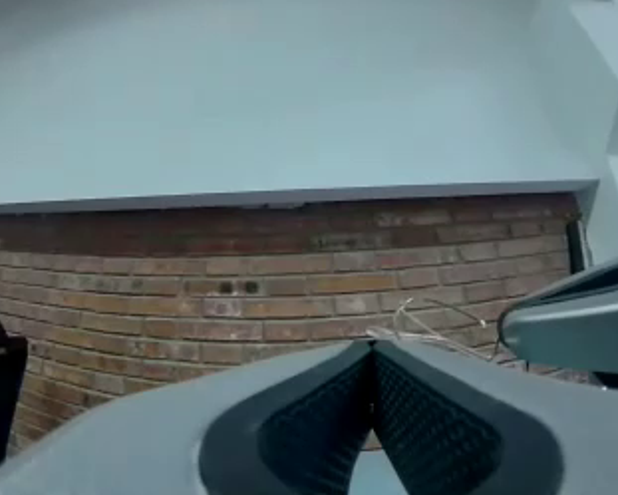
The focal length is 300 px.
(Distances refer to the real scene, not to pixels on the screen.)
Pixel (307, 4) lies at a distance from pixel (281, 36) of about 20 cm.
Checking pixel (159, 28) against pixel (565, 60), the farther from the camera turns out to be pixel (159, 28).
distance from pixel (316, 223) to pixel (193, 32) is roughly 86 cm
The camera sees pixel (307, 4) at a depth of 91 cm.
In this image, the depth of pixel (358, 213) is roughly 86 cm.
